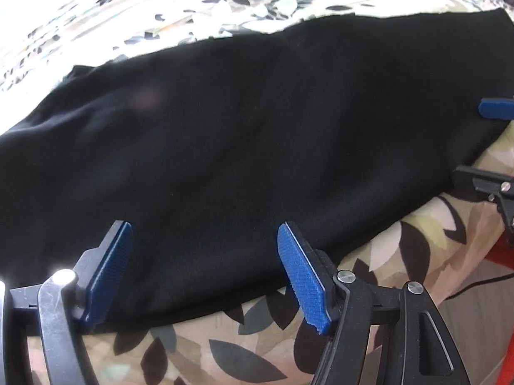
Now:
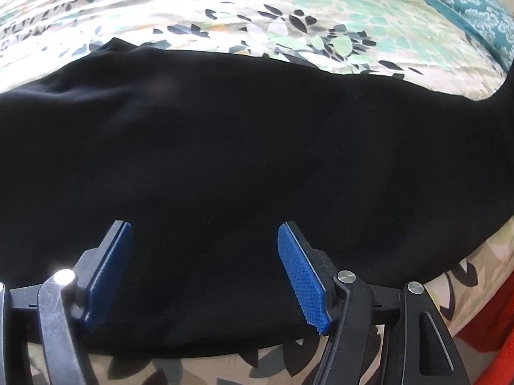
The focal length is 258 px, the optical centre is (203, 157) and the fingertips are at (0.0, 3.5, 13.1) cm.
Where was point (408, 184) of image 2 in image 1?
[371, 111]
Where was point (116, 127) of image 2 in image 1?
[90, 137]
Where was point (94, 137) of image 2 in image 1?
[72, 150]
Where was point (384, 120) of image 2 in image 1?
[330, 57]
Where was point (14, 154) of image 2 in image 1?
[14, 182]
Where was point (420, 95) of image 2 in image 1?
[370, 24]
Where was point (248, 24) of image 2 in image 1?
[194, 15]
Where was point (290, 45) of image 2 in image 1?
[234, 21]
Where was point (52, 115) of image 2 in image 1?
[37, 143]
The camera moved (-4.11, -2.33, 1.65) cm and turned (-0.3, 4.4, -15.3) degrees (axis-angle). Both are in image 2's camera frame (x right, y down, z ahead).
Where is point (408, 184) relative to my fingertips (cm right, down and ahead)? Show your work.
Match in image 1: (371, 111)
Lens distortion: too large to triangulate
Depth by eye ≈ 14.6 cm
Right of the camera ≈ 15.2 cm
Down from the camera ≈ 2.0 cm
From the fingertips = (right, down, depth) - fingertips = (15.2, 2.0, 14.6) - (0.0, 3.5, 13.1) = (15.2, -1.5, 1.5) cm
Between the fingers? no
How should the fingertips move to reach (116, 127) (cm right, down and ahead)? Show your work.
Match in image 1: (90, 137)
Lens distortion: too large to triangulate
Depth by eye ≈ 17.5 cm
Right of the camera ≈ -6.1 cm
Down from the camera ≈ -2.2 cm
From the fingertips = (right, down, depth) - fingertips = (-6.1, -2.2, 17.5) - (0.0, 3.5, 13.1) = (-6.1, -5.7, 4.4) cm
Between the fingers? no
